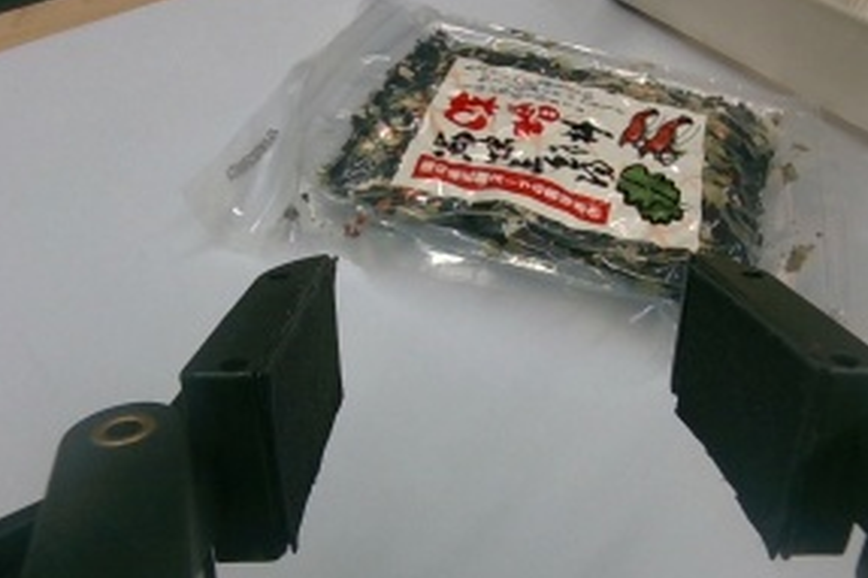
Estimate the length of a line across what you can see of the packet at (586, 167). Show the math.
Physical size ~ 25.2 cm
Edges: (266, 105), (845, 218)
Size in the image = sqrt((845 - 266)**2 + (218 - 105)**2) = 590 px
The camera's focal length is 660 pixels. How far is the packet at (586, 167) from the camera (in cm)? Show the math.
Distance from the camera = focal length * physical size / size in the image = 660 * 25.2 / 590 = 28.2 cm
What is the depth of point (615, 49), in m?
0.356
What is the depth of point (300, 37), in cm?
33.7
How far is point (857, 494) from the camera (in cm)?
8.0
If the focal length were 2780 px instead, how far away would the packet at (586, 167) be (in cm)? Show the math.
Distance from the camera = focal length * physical size / size in the image = 2780 * 25.2 / 590 = 118.7 cm
